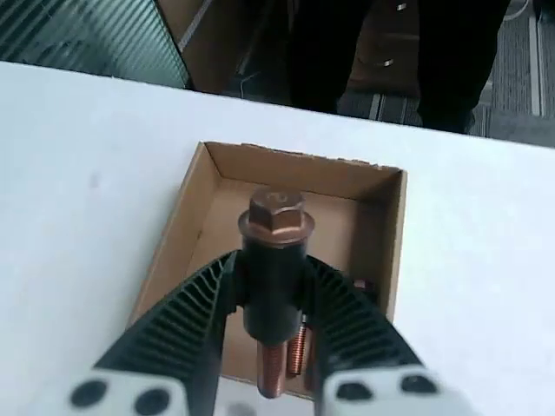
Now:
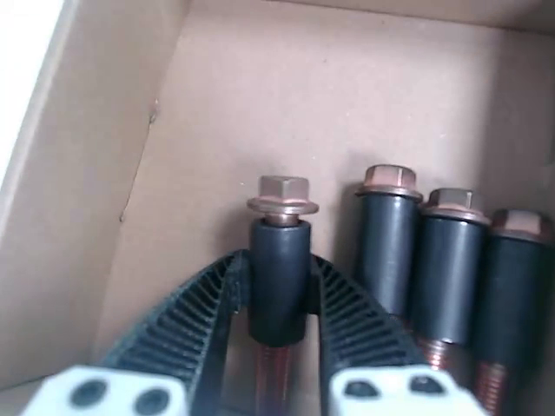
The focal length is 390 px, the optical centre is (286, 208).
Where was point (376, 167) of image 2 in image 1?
hidden
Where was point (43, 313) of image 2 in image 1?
hidden
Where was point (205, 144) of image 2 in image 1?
[224, 248]
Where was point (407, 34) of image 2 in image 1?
[320, 200]
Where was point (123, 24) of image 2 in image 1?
[195, 197]
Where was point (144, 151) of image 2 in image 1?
[194, 250]
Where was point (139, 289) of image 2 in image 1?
hidden
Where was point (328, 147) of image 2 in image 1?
hidden
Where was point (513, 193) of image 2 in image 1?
[363, 273]
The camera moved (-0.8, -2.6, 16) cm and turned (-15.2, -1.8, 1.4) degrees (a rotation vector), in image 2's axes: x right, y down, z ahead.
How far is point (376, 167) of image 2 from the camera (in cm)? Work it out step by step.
In image 1: hidden, so can't triangulate
Estimated depth ≈ 12.1 cm
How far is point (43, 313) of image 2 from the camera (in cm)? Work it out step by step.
In image 1: hidden, so can't triangulate
Estimated depth ≈ 11.6 cm
